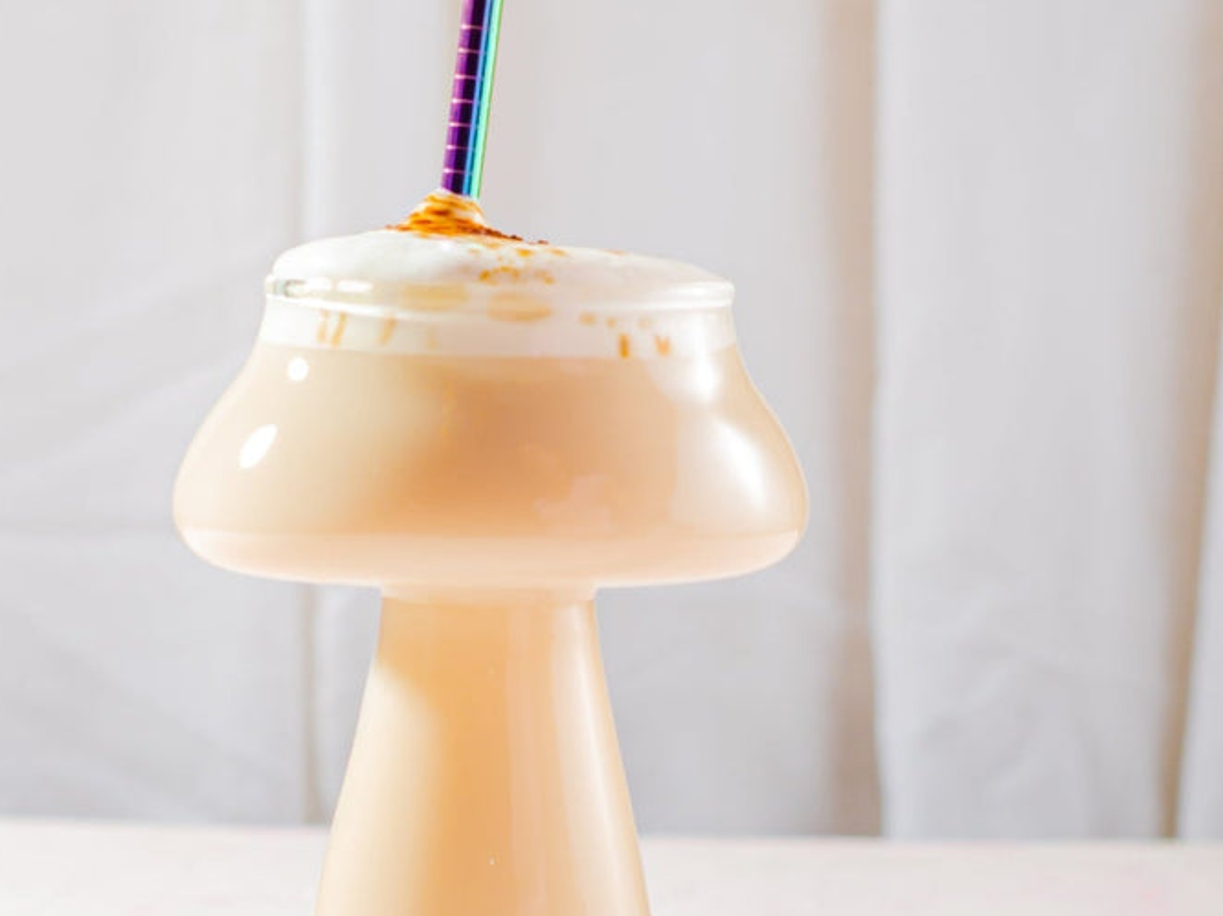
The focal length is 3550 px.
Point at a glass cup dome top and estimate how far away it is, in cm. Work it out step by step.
Position in the image: (491, 421)
Endpoints: (208, 417), (783, 434)
Apparent size = sqrt((783 - 208)**2 + (434 - 417)**2) = 575 px
Physical size ~ 8.7 cm
Depth = focal length * physical size / apparent size = 3550 * 8.7 / 575 = 53.7 cm
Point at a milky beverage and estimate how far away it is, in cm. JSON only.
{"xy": [483, 669], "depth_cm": 55.8}
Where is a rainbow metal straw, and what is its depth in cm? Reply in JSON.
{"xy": [478, 17], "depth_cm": 57.8}
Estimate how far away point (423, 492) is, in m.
0.529
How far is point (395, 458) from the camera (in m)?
0.530
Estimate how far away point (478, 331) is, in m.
0.536
